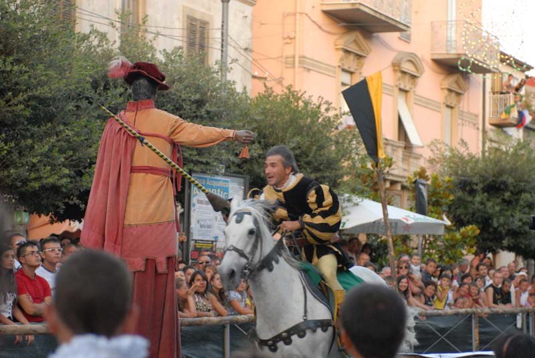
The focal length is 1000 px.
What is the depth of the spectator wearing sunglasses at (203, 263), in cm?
1419.5
